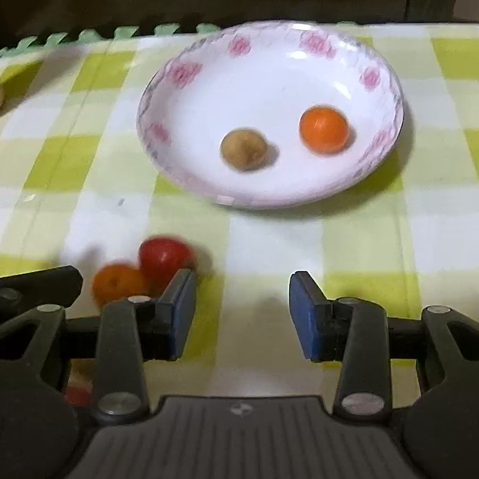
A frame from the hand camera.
Along the image's vertical axis, the white flowered plate at (260, 75) is displaced from the small brown fruit at (244, 148) in this direction: up.
Since the red tomato at (161, 256) won't move, the small brown fruit at (244, 148) must go to the left in the image to meet it.
In this photo, the way the red tomato at (161, 256) must go, left or right, to reach the white flowered plate at (260, 75) is right.
Camera depth of the white flowered plate at (260, 75) relative to the red tomato at (161, 256): farther.
Vertical direction in the photo, the red tomato at (161, 256) to the white flowered plate at (260, 75): up.
